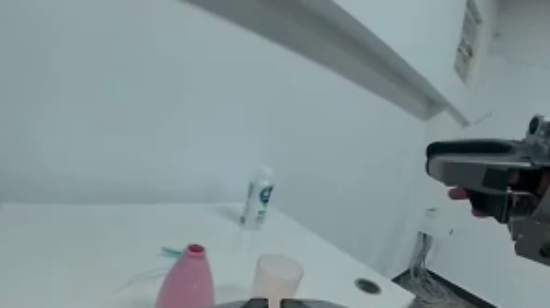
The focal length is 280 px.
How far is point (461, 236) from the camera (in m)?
2.246
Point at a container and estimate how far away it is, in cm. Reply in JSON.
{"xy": [187, 280], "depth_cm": 31.8}
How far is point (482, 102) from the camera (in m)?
2.179
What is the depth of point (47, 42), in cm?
50.7
